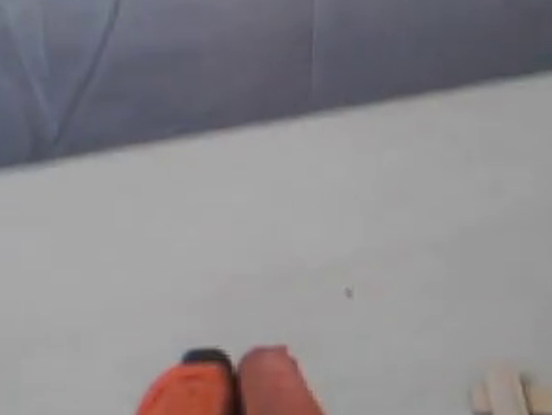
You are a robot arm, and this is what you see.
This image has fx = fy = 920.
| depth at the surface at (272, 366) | 111 millimetres |
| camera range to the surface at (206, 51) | 840 millimetres |
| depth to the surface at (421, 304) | 594 millimetres |
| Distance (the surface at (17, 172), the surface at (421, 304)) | 311 millimetres |
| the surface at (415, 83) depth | 941 millimetres |
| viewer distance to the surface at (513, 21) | 927 millimetres |
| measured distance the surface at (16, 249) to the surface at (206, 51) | 302 millimetres |
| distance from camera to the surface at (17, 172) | 685 millimetres |
